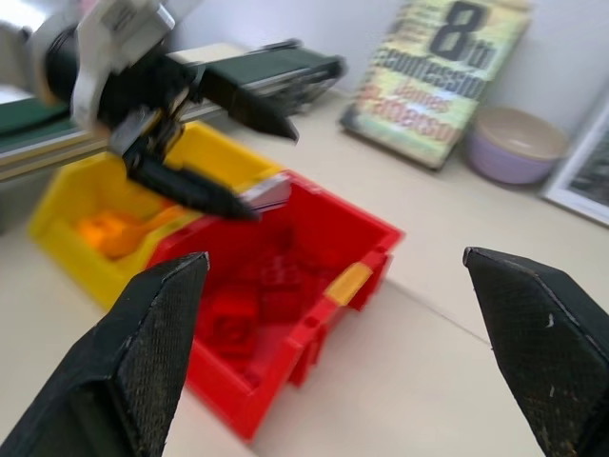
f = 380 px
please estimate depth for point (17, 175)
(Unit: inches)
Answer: 12.5
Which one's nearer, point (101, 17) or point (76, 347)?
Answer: point (76, 347)
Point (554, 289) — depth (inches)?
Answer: 2.8
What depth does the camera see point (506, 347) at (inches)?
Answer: 3.2
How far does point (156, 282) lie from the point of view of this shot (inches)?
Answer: 3.0
